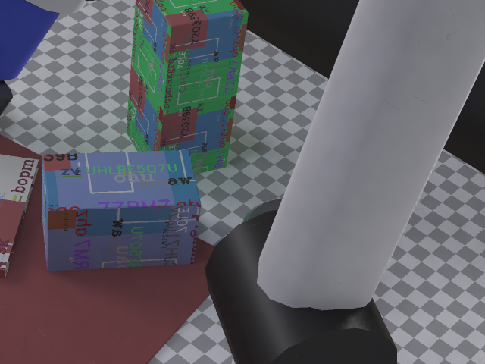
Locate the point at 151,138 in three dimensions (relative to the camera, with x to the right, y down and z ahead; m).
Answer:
(-0.083, -0.039, 1.176)

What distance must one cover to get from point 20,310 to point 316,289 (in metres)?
0.343

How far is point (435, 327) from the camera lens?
1100mm

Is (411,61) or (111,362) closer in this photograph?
(411,61)

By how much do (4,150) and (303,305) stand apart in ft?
1.554

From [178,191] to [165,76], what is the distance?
0.341ft

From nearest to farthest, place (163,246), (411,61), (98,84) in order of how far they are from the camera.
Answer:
1. (411,61)
2. (163,246)
3. (98,84)

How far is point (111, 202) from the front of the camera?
1.057 metres

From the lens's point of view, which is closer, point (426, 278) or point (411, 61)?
point (411, 61)

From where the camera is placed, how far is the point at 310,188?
771 mm

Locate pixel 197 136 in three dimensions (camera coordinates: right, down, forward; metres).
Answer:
(-0.041, -0.041, 1.172)

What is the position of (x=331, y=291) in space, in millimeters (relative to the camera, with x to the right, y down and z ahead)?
(55, 67, 801)

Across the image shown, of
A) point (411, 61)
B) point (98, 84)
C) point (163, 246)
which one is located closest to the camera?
point (411, 61)

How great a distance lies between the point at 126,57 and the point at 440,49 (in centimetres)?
67.8

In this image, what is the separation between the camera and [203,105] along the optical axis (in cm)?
115.0

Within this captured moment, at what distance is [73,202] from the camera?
3.453ft

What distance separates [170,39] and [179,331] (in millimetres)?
242

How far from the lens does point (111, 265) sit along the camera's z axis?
110.0 cm

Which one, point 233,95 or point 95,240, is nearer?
point 95,240

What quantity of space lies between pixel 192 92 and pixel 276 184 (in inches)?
5.28

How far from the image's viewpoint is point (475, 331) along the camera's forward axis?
1102 mm

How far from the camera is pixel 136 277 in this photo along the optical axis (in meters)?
1.099

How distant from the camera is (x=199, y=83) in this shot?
1.130 meters
